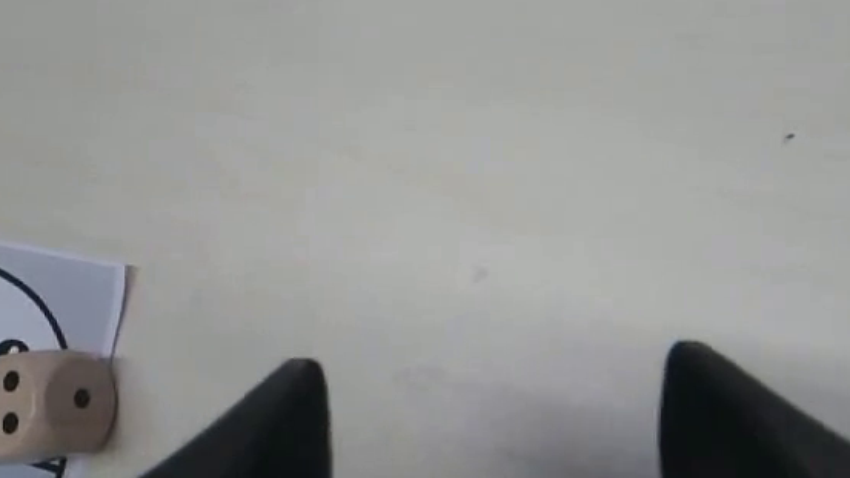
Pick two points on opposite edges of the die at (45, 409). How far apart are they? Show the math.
True span ≈ 2.9 cm
Opposite edges: (45, 351), (45, 458)
Span in pixels = 458 - 351 = 107 px
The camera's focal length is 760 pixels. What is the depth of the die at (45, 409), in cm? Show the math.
Depth = focal length * true span / span in pixels = 760 * 2.9 / 107 = 20.6 cm
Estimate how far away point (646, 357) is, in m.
0.182
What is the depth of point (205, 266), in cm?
22.9
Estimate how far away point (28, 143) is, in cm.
26.4
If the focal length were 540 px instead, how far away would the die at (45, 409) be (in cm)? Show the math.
Depth = focal length * true span / span in pixels = 540 * 2.9 / 107 = 14.6 cm
